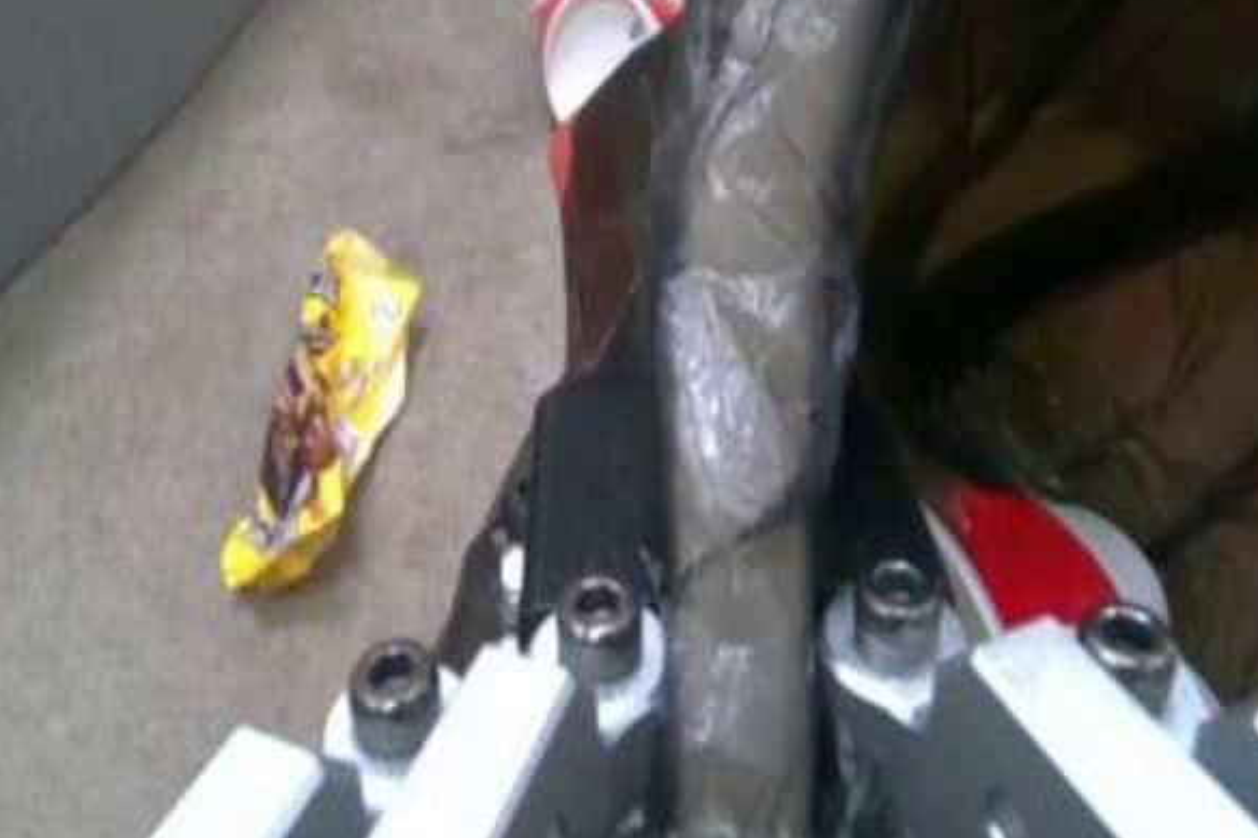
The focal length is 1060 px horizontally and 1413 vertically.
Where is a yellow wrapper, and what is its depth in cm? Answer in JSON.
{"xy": [326, 406], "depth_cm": 62.0}
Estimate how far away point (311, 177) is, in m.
0.785
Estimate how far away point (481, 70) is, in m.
0.884
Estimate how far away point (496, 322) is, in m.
0.703
